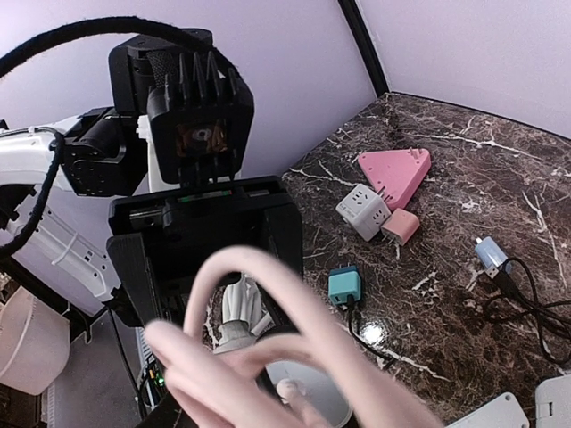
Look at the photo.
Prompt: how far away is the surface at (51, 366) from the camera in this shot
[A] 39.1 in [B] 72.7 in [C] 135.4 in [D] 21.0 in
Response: D

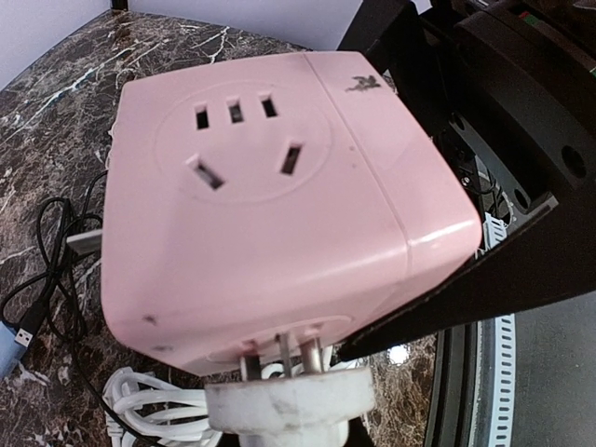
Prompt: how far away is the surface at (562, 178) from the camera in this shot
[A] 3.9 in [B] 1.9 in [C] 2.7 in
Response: C

